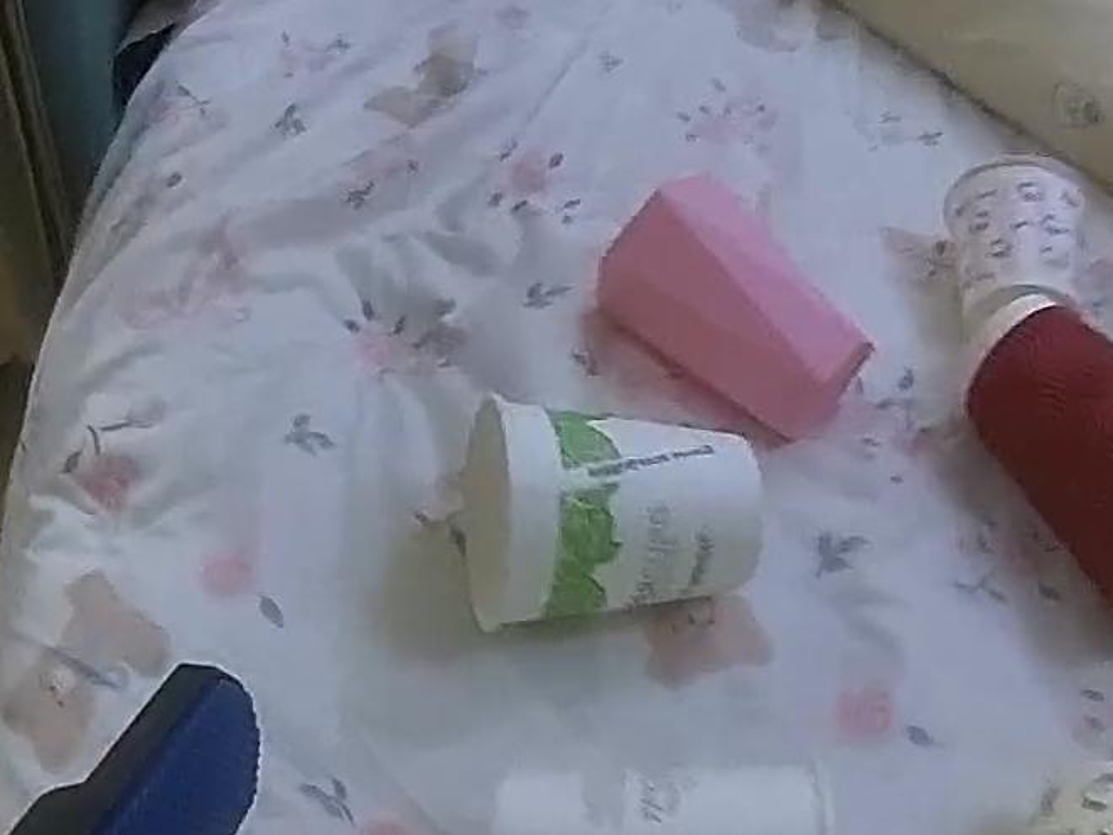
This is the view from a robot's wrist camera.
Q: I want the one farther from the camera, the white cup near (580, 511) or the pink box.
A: The pink box lies farther out.
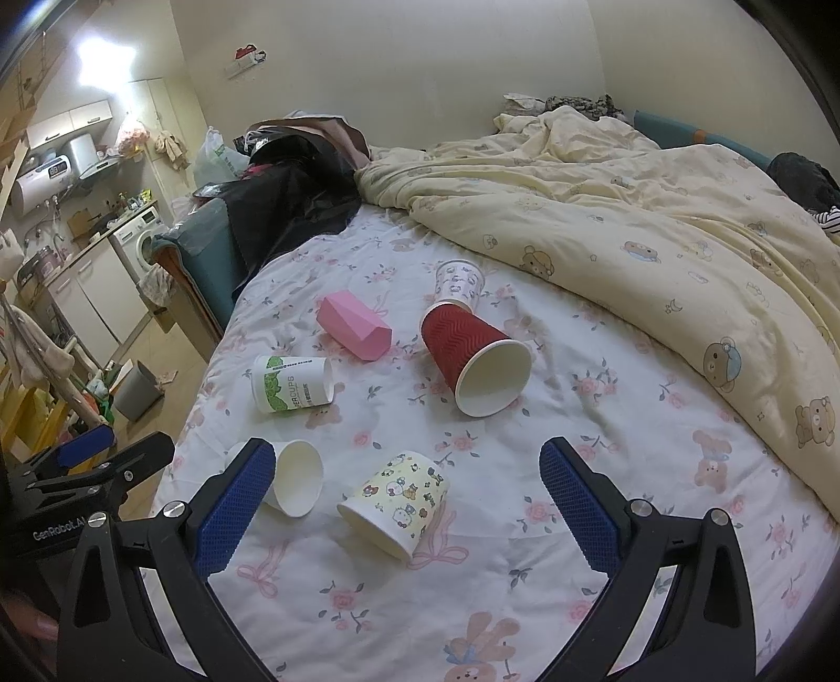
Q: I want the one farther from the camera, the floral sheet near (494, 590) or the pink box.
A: The pink box lies farther out.
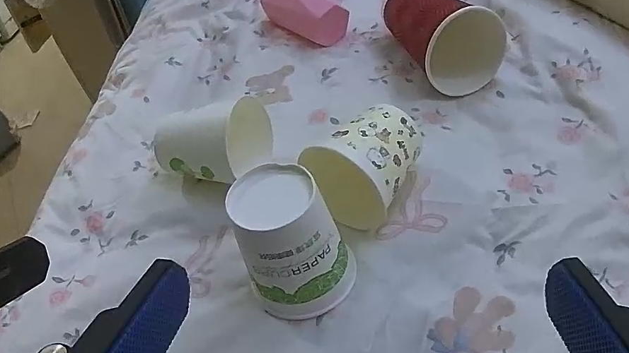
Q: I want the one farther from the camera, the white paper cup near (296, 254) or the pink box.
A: The pink box lies farther out.
